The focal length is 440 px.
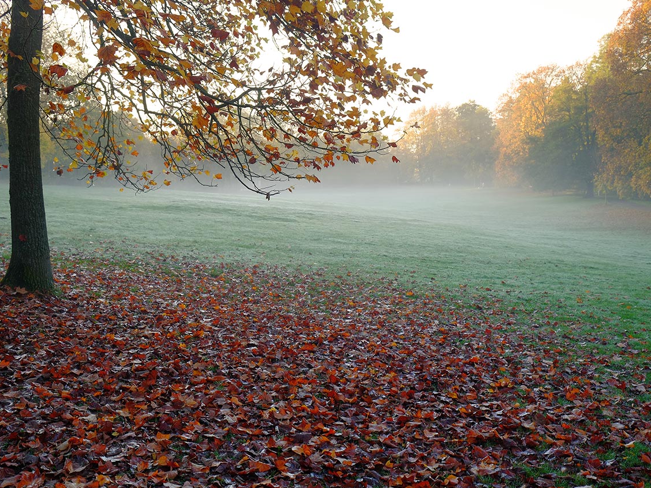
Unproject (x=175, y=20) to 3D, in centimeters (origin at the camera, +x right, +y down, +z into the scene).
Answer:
(-147, -219, 427)

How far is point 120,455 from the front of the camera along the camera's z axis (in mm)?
3884

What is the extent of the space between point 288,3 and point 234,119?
2.74m

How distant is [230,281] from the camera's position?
12.2 metres

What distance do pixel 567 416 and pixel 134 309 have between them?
7.17 metres

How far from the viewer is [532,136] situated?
51.7 m

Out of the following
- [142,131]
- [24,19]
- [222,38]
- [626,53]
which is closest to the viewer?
[222,38]

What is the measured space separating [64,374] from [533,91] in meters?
60.2

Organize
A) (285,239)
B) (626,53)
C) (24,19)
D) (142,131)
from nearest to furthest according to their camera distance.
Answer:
1. (24,19)
2. (142,131)
3. (285,239)
4. (626,53)

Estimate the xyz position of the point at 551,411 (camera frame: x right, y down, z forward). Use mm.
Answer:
(2841, 2104, 5621)

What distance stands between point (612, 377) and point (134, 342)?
24.1ft

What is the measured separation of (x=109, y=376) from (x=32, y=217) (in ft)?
12.9

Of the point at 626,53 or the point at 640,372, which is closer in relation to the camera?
the point at 640,372

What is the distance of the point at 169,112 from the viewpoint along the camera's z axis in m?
6.97

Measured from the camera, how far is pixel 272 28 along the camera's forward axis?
199 inches

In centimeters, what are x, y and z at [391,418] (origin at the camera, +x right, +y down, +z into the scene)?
(77, 204, 518)

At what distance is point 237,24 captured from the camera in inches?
310

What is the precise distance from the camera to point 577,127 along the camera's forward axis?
47.8 meters

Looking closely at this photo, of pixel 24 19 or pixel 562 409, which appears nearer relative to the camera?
pixel 562 409

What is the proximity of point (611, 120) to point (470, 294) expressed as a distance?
29.6 m

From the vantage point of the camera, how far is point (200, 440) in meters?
4.31

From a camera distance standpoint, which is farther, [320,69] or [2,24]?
[2,24]

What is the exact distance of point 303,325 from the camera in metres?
8.67
